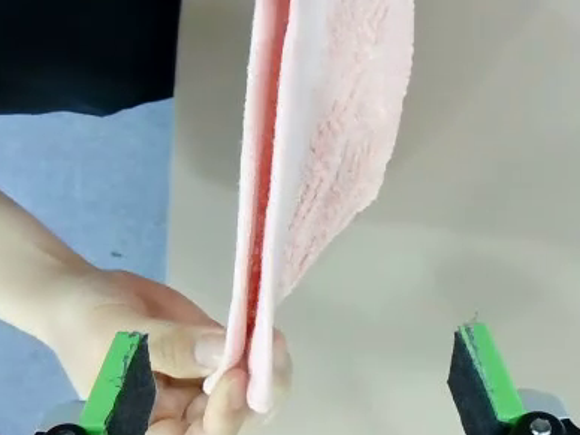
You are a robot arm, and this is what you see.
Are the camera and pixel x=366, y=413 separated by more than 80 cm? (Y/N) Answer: N.
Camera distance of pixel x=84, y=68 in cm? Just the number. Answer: 56.6
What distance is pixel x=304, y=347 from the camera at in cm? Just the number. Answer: 66.4
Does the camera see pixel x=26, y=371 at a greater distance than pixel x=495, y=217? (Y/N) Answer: Y.
